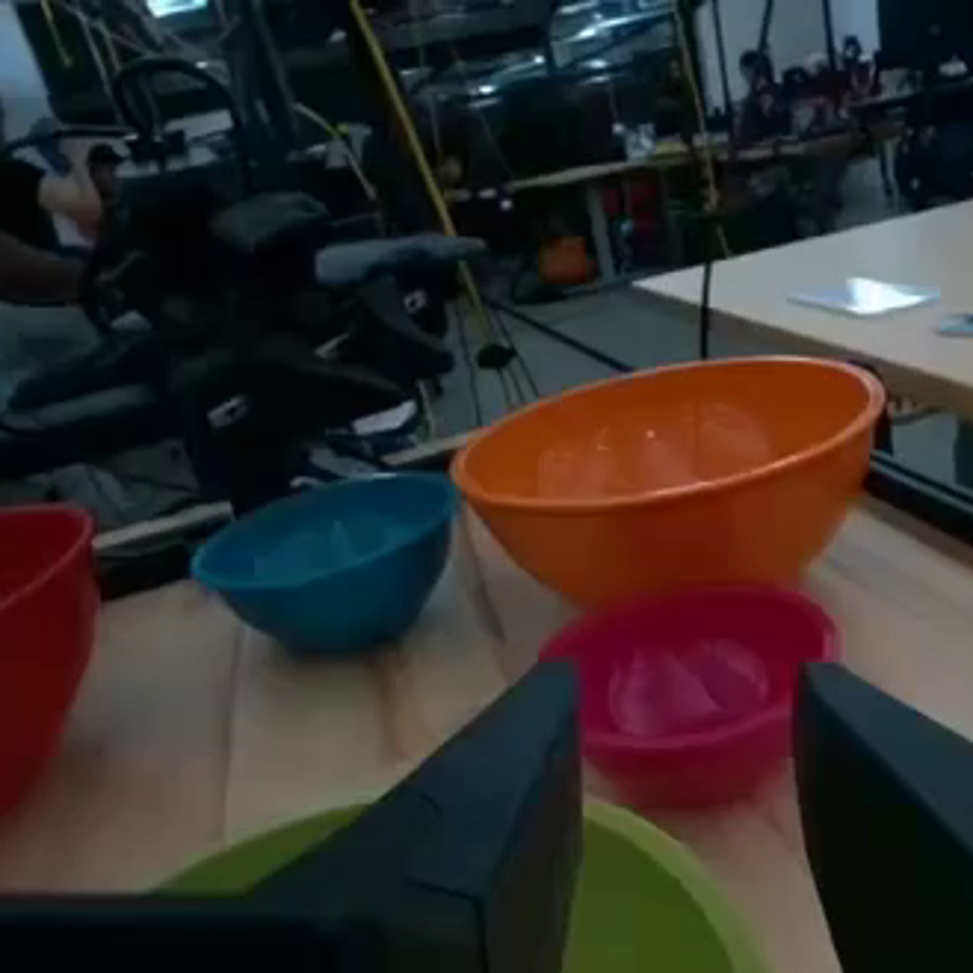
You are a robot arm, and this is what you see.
1. The blue bowl seen at (338, 581): left or right of the hand? Use a full sentence.
To reach the blue bowl seen at (338, 581), the hand has to go left.
2. Would a move to the left bring the gripper in line with the pink bowl seen at (687, 660)? Write 1 for yes and 0 for no.
0
3. how far in front of the tool tip is the blue bowl seen at (338, 581), along the approach
I need it in m. Use a full sentence.
The approach-axis offset between the TCP and the blue bowl seen at (338, 581) is 0.357 m.
4. How far to go forward till I'm level with the pink bowl seen at (687, 660) (m)? Use a full sentence.
Along the tool axis, the pink bowl seen at (687, 660) sits beyond the tool tip by 0.265 m.
